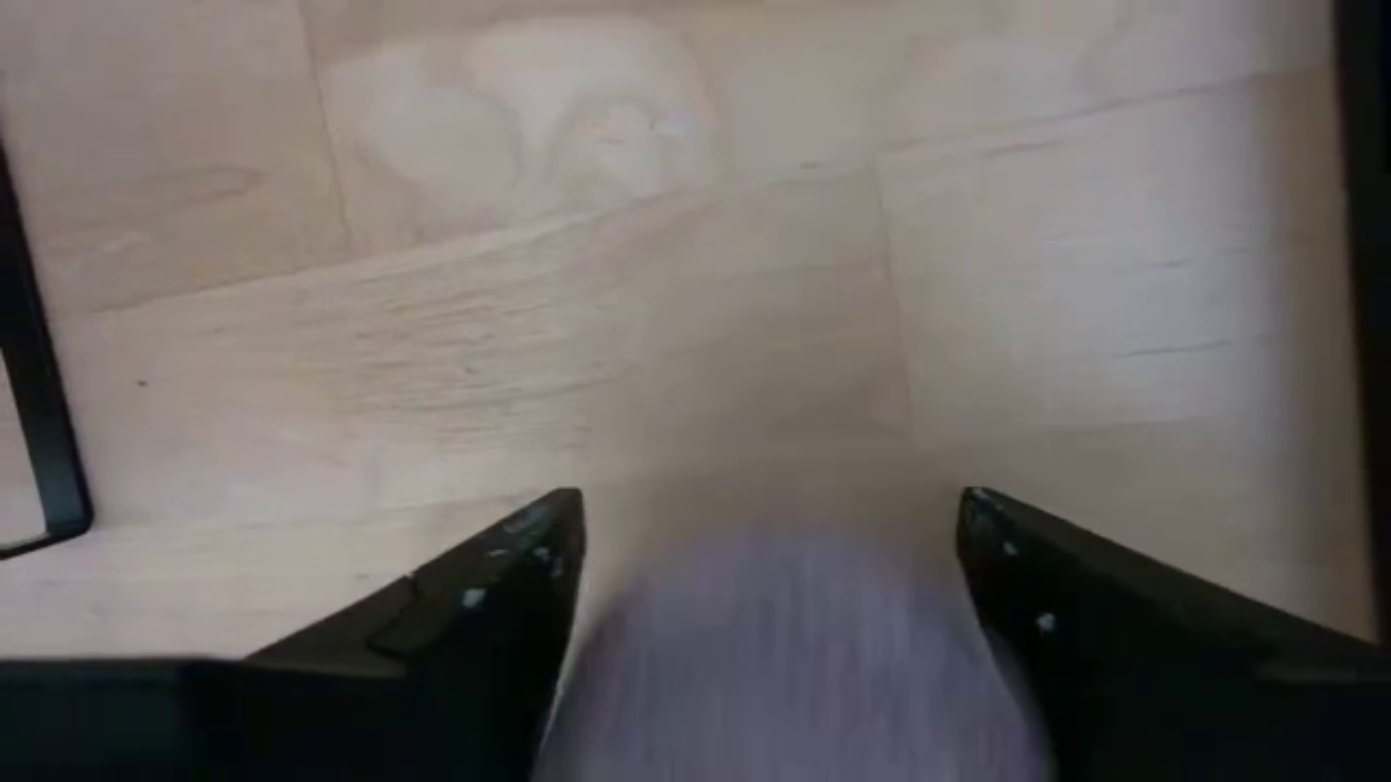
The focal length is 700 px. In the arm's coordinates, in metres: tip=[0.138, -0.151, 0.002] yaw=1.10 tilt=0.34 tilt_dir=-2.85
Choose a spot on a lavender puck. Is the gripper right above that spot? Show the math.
Lavender puck: pixel (794, 665)
Going straight down, the gripper lands at: (772, 503)
Offset right in the image ≈ 0.004 m
Offset up in the image ≈ -0.026 m
Image right, in the arm's axes = (cos(yaw), sin(yaw)) = (cos(1.10), sin(1.10)) = (0.454, 0.891)
Image up, in the arm's axes = (-sin(yaw), cos(yaw)) = (-0.891, 0.454)
Move = offset right * image right + offset up * image up = 0.004 * (0.454, 0.891) + (-0.026) * (-0.891, 0.454) = (0.025, -0.008) m
Target = tip + move = (0.138, -0.151) + (0.025, -0.008) = (0.163, -0.159) m
Length of the move = sqrt(0.025^2 + (-0.008)^2) = 0.026 m
Lined up (within 0.02 m)? 0.026 >= 0.02, so no
